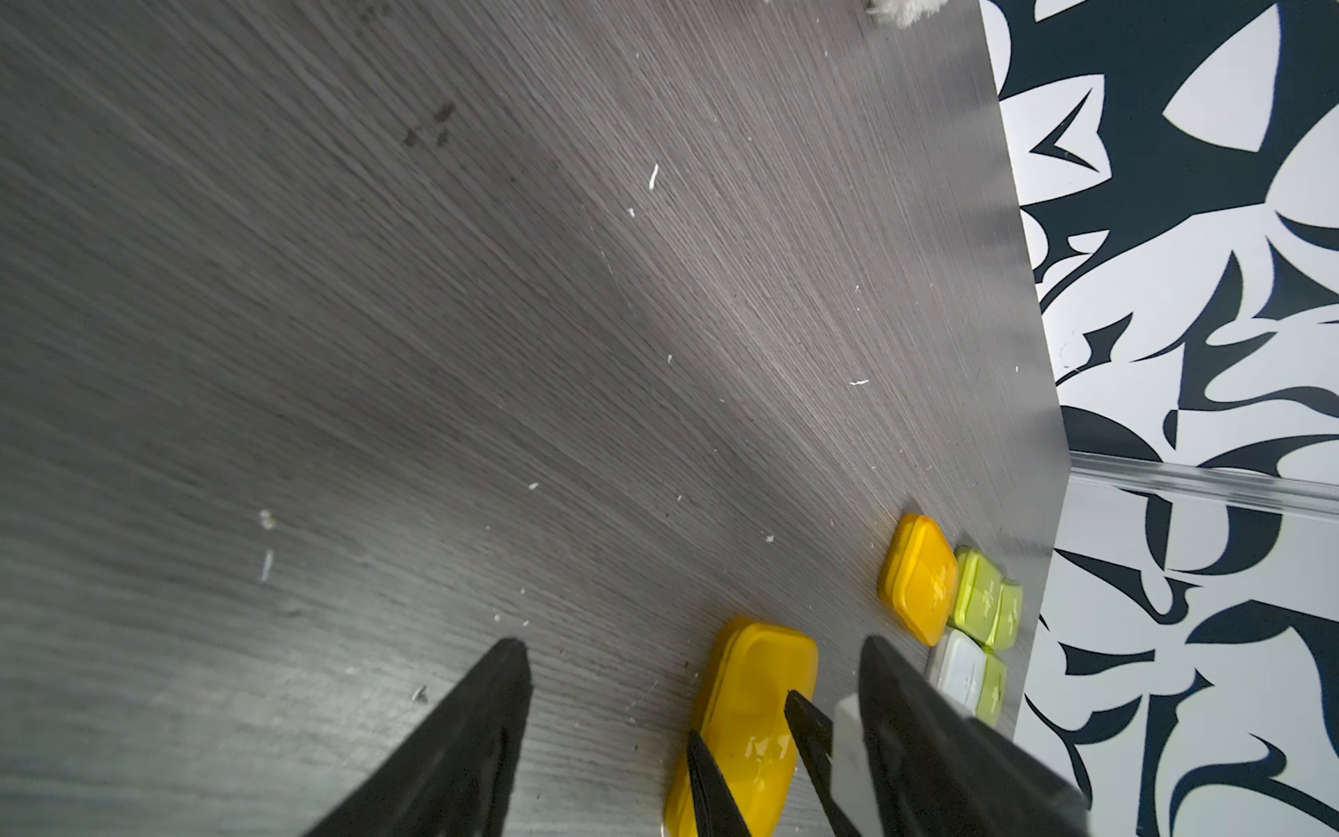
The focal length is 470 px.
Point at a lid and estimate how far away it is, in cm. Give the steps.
Location: (918, 582)
Endpoints: (905, 624), (937, 524)
Size in pixels = √((937 - 905)² + (624 - 524)²) = 105 px
True size ≈ 7.3 cm
Distance from the camera = focal length · true size / size in pixels = 470 · 7.3 / 105 = 32.7 cm
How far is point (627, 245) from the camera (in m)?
0.18
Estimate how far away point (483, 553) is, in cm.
14.8
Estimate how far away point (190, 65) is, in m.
0.10
